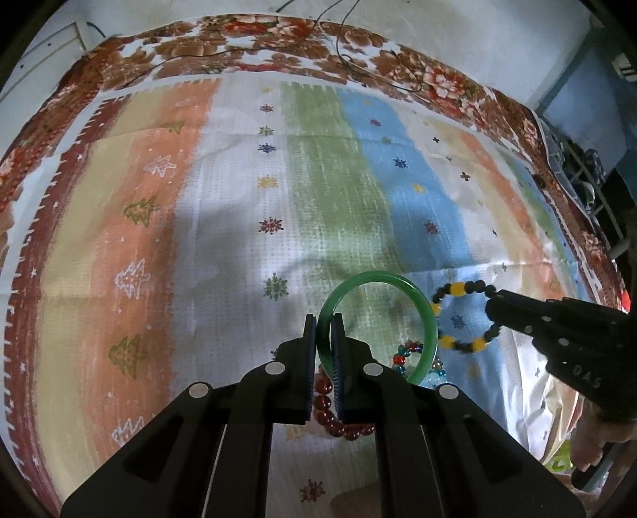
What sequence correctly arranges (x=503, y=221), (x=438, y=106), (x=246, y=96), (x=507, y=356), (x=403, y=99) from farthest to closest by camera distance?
(x=438, y=106) → (x=403, y=99) → (x=503, y=221) → (x=246, y=96) → (x=507, y=356)

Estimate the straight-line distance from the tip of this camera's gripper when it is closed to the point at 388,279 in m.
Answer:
0.047

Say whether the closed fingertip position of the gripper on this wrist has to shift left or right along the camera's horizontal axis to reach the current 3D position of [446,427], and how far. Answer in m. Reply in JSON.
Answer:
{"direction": "right", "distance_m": 0.036}

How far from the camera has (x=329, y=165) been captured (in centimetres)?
28.6

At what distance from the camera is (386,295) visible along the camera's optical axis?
0.226 m

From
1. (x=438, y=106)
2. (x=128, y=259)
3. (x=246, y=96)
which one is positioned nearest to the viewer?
(x=128, y=259)

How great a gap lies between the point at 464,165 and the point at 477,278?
0.871 feet

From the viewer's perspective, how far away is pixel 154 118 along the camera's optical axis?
0.256m

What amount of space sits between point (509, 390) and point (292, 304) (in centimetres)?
28.4

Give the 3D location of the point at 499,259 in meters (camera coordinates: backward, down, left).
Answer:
(-0.303, -0.006, -0.270)

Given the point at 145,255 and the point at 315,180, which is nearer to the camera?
the point at 145,255

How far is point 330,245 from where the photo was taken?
23.3cm

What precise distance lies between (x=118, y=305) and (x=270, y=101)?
0.359 m

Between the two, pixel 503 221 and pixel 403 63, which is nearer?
pixel 503 221

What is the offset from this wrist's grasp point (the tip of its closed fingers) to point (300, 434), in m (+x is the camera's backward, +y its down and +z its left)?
(-0.022, 0.096, 0.017)

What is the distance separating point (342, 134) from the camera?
32.7cm

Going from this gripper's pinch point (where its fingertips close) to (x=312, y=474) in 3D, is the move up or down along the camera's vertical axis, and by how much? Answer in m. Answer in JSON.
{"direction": "down", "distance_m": 0.130}

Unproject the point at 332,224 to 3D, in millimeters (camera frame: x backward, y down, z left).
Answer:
(-244, -39, -10)

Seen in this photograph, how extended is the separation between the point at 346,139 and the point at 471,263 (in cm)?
24.5

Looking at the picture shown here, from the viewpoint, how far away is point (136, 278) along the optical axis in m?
0.168

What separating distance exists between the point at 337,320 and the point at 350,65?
70.6 cm

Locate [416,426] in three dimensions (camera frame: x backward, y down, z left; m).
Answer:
(-0.052, 0.044, -0.025)

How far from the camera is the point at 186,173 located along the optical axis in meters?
0.226

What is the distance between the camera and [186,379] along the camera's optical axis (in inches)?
5.81

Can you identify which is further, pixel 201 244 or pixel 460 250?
pixel 460 250

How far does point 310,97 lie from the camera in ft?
1.191

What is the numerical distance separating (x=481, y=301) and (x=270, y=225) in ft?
0.856
